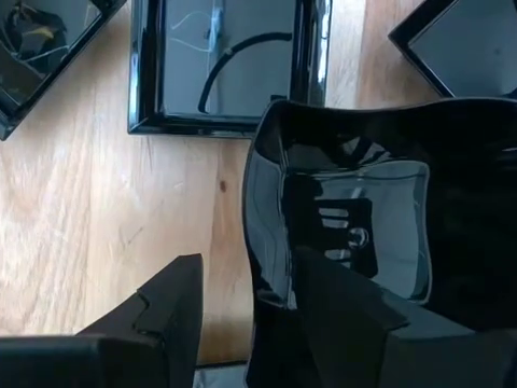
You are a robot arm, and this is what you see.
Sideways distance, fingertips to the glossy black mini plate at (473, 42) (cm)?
About 8.1 centimetres right.

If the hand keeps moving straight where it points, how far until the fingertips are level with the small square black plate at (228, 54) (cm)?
Close to 3.0 centimetres.

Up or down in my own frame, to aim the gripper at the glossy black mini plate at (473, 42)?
Move up.

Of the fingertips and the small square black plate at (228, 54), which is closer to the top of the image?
The small square black plate at (228, 54) is closer to the top edge than the fingertips.

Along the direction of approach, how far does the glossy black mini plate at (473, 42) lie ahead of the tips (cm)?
Close to 3.6 centimetres.

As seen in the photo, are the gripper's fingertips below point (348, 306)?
No.

